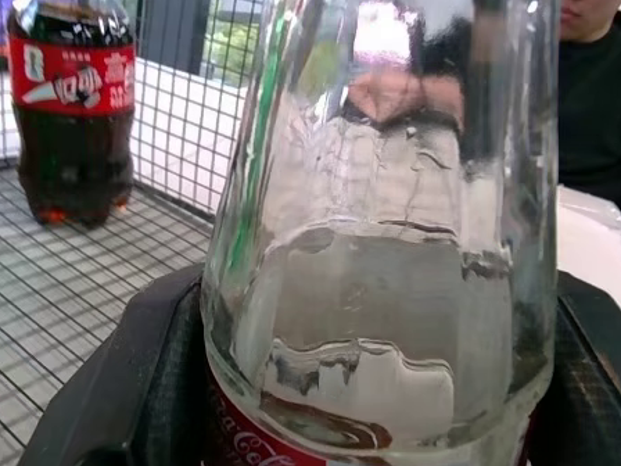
**Question:** Give the depth of the spot at pixel [114, 88] relative to the camera. No need to be exact.
**Answer:** Along the camera's viewing axis, the spot at pixel [114, 88] is 279 mm out.

**Question:** What distance is there between the spot at pixel [112, 90] and the spot at pixel [81, 260]? No need to be exact.
**Answer:** The spot at pixel [112, 90] and the spot at pixel [81, 260] are 88 mm apart.

**Question:** Give an estimate of the distance between the spot at pixel [111, 273] and the spot at pixel [33, 139]. No need to be exact.
**Answer:** The distance separating the spot at pixel [111, 273] and the spot at pixel [33, 139] is roughly 81 mm.

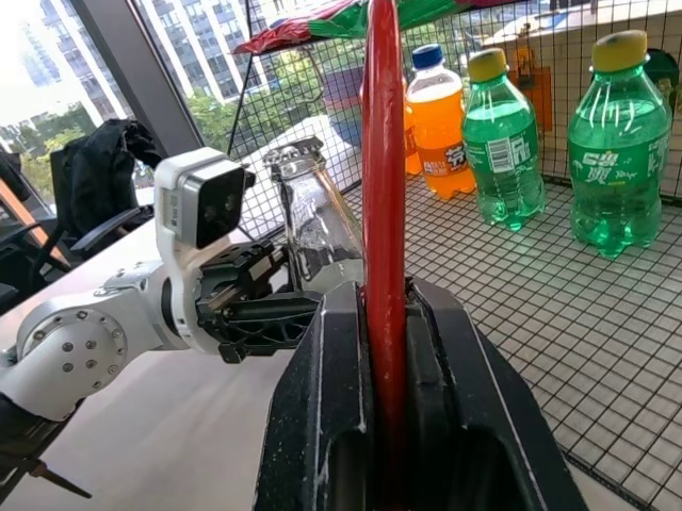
**Question:** Give the depth of the spot at pixel [301, 259] relative to the camera. No need to be exact.
**Answer:** Along the camera's viewing axis, the spot at pixel [301, 259] is 256 mm out.

**Question:** What distance is there between the spot at pixel [542, 198] and the spot at pixel [168, 371]? No need to be exact.
**Answer:** The spot at pixel [542, 198] and the spot at pixel [168, 371] are 372 mm apart.

**Question:** Give an estimate of the distance between the spot at pixel [432, 59] and the spot at pixel [301, 259]. No need to be exact.
**Answer:** The distance separating the spot at pixel [432, 59] and the spot at pixel [301, 259] is roughly 264 mm.

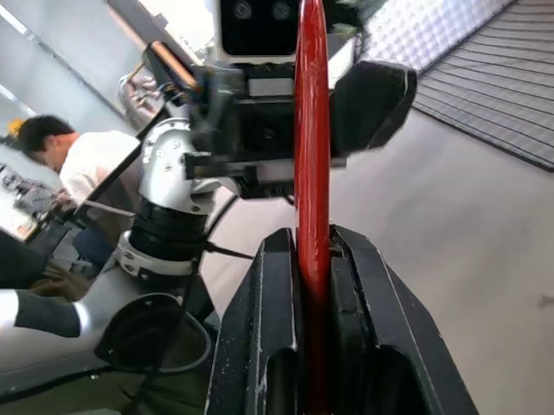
**Question:** Give the depth of the spot at pixel [301, 177] relative to the camera. No need to be exact.
**Answer:** Along the camera's viewing axis, the spot at pixel [301, 177] is 80 mm out.

**Question:** What distance is there between the spot at pixel [434, 167] and the spot at pixel [31, 300]? No need to be exact.
**Answer:** The spot at pixel [434, 167] and the spot at pixel [31, 300] are 342 mm apart.

**Question:** Give an estimate of the distance between the spot at pixel [177, 122] and the spot at pixel [380, 72]. No need to be exact.
**Answer:** The distance separating the spot at pixel [177, 122] and the spot at pixel [380, 72] is roughly 198 mm.

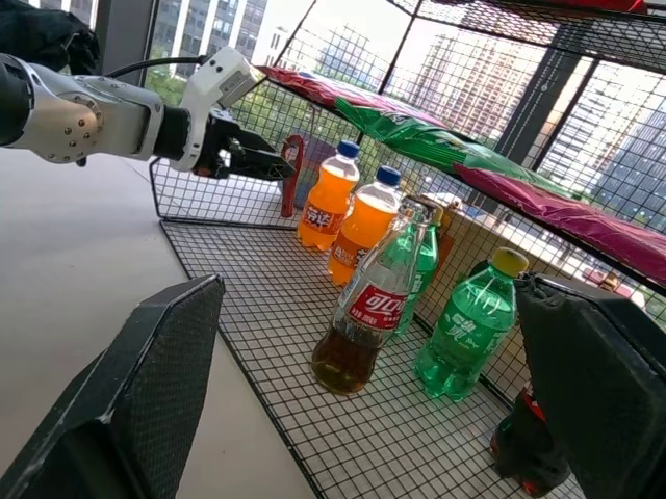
**Question:** Give the depth of the spot at pixel [427, 258] relative to the camera. No need to be exact.
**Answer:** Along the camera's viewing axis, the spot at pixel [427, 258] is 416 mm out.

**Question:** What distance is there between the spot at pixel [415, 216] and the spot at pixel [457, 382]? No need to be exact.
**Answer:** The spot at pixel [415, 216] and the spot at pixel [457, 382] are 174 mm apart.

**Question:** Give an estimate of the distance between the spot at pixel [607, 308] and the spot at pixel [273, 426]. No need to be exact.
**Answer:** The distance separating the spot at pixel [607, 308] and the spot at pixel [273, 426] is roughly 270 mm.

